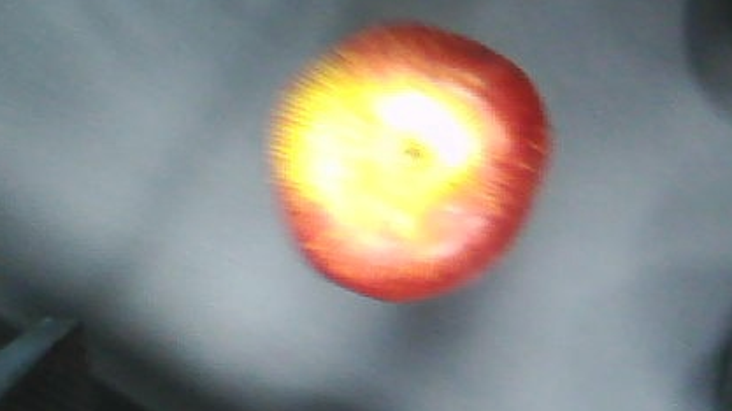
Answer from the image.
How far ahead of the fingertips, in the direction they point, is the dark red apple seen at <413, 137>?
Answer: 10.1 cm forward.
